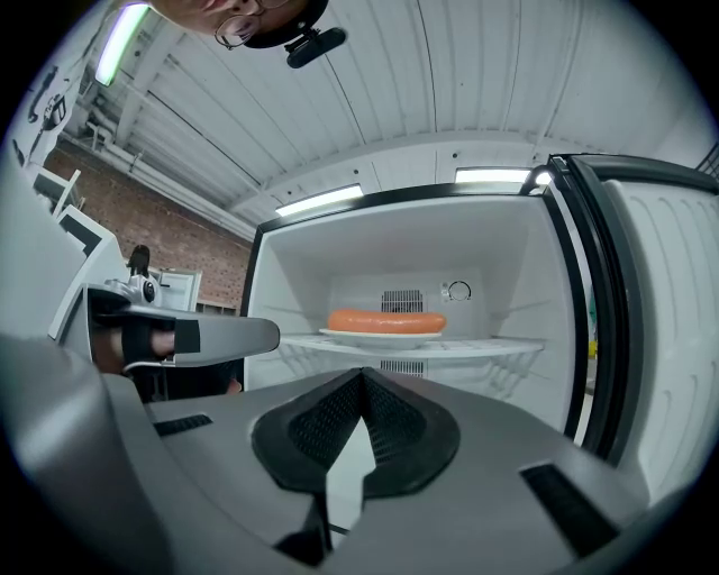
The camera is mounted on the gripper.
Which one is farther, camera-wise: the sausage at column 387, row 321 or the point at column 221, row 254? -> the point at column 221, row 254
closest to cam between the point at column 311, row 129 and the point at column 215, row 280? -> the point at column 311, row 129
Which is farther out, the point at column 314, row 153 or the point at column 425, row 297? -> the point at column 314, row 153
I need to know which is nearer the camera, the point at column 237, row 308 or the point at column 210, row 208. -> the point at column 210, row 208
what is distance between the point at column 221, row 254 and the sausage at column 387, row 321 -> 3.23 m
Please determine how far apart the point at column 215, row 280 and the point at column 311, row 129 are. -> 2.54 m
